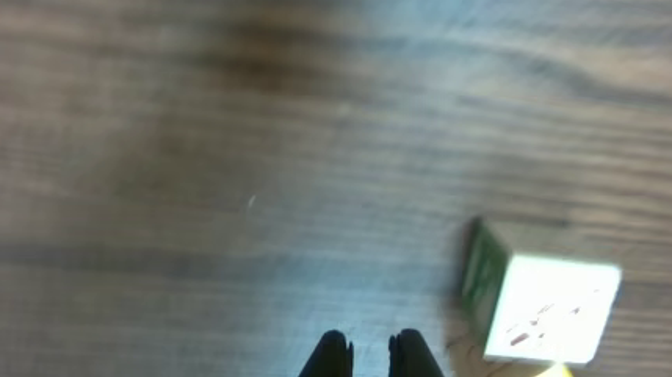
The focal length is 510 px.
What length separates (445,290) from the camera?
0.162m

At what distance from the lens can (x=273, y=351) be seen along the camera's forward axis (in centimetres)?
16.8

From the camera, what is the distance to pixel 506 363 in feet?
0.481

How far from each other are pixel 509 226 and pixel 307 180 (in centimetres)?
6.4

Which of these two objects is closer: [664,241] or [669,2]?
[669,2]

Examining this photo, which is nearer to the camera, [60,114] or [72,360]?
[60,114]

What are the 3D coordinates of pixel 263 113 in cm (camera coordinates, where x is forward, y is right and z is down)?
(14.4, -2.0, -2.1)

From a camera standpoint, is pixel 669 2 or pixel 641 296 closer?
pixel 669 2

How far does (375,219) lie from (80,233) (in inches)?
3.44

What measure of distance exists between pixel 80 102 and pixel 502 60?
11.7cm

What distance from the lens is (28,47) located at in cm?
13.8

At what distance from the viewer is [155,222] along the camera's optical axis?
15.3 centimetres

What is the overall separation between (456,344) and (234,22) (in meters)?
0.122

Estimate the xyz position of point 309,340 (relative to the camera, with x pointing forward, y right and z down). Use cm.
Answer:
(16.7, -0.8, 4.9)

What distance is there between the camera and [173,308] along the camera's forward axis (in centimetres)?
16.2

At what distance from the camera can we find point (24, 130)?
0.145 meters

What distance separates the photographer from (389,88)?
0.466 feet

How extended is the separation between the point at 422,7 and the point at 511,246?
70mm

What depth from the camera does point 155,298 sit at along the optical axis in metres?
0.161

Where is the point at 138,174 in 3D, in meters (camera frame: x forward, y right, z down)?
(0.149, -0.056, -0.004)

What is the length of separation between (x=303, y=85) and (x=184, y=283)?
0.234 feet
